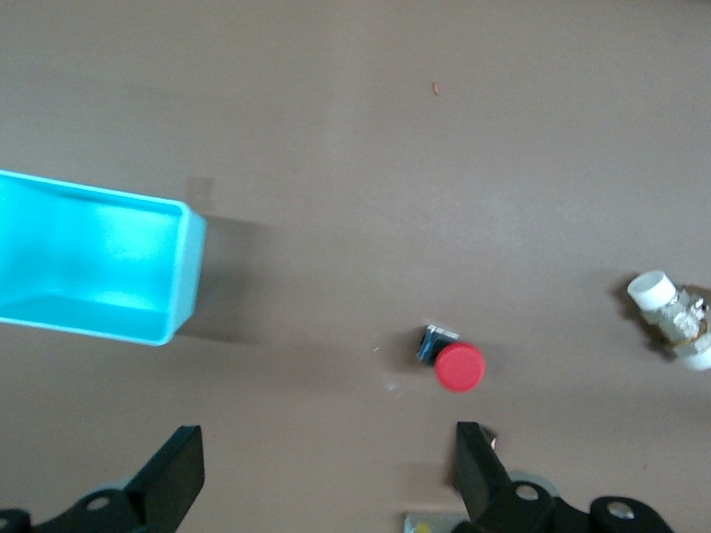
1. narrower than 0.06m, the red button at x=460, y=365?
yes
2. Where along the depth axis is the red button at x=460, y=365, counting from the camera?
About 0.342m from the camera.
